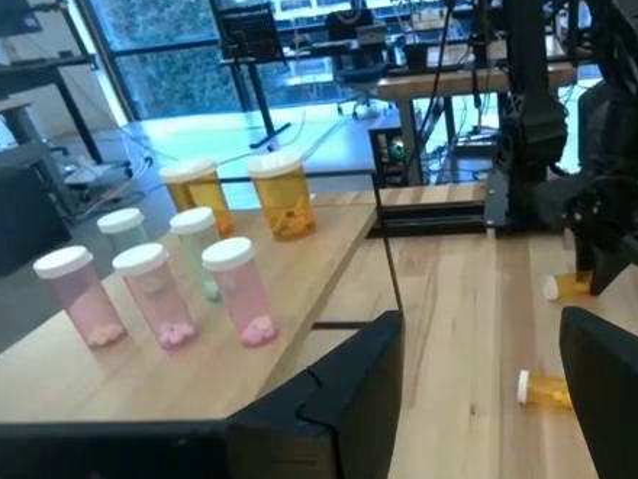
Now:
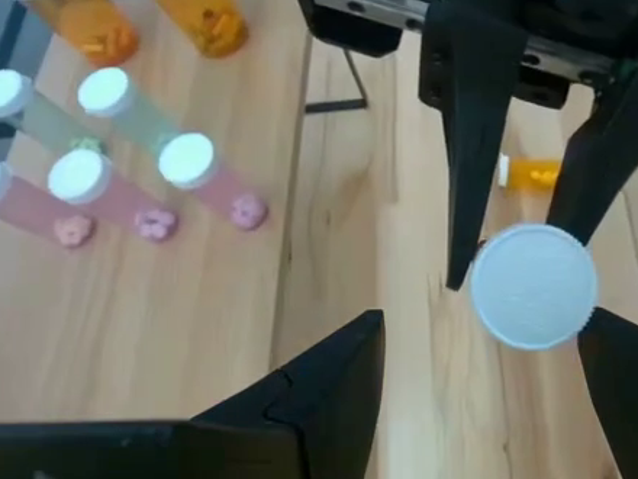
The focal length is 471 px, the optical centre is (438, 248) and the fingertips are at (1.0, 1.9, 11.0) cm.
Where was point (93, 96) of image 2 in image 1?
[181, 219]
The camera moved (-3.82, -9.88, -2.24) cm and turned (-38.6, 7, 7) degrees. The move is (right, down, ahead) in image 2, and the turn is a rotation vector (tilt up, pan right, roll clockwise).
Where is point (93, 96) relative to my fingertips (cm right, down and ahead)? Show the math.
Same point in image 1: (181, 219)
Lens distortion: small
With the camera's turn undone = (181, 219) rotated by (38.6, -7, -7) degrees = (-32, -143)
Shift in y = -143 − 96 = -239 px
Pixels from centre = -143 − 248 = -391 px
Depth = (focal length × move down − pixels from centre × move ahead) ÷ shift = (471 × (-9.88) − (-391) × (-2.24)) ÷ (-239) = (-4653.48 − 875.84) ÷ (-239) = -5529.32 ÷ (-239) = 23.1 cm
Right of the camera ≈ -17.1 cm
Down from the camera ≈ -7.5 cm
From the fingertips = (right, down, depth) − fingertips = (-17.1, -7.5, 23.1) − (1.0, 1.9, 11.0) = (-18.1, -9.4, 12.1) cm
Between the fingers? no
